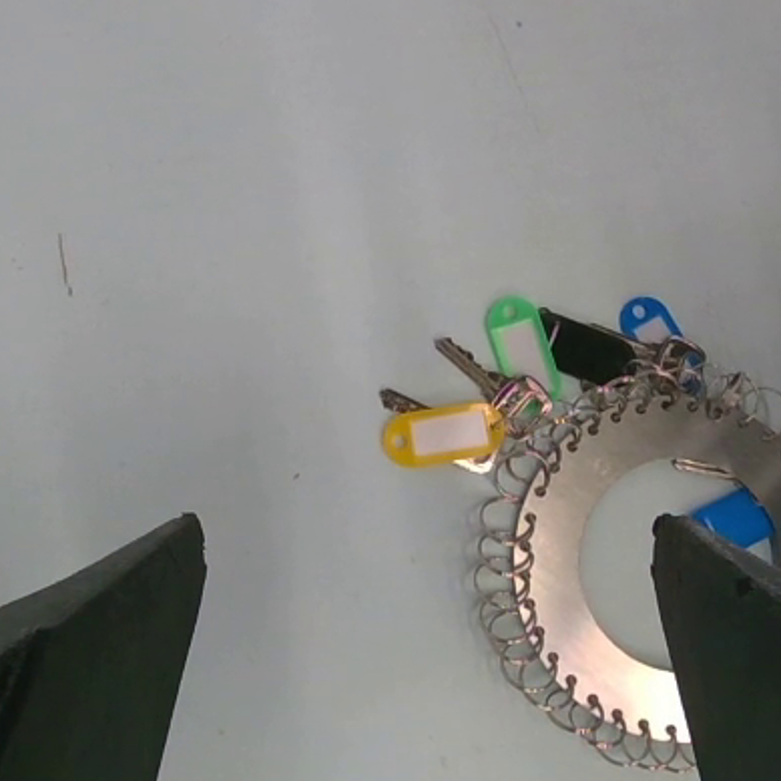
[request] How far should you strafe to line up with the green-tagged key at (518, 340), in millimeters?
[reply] 38 mm to the right.
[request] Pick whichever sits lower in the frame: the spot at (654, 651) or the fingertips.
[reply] The spot at (654, 651).
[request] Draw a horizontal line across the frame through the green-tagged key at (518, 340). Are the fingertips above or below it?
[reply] Below.
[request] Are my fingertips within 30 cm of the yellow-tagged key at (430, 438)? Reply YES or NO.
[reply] YES.
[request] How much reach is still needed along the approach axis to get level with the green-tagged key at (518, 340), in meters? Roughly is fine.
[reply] 0.16 m.
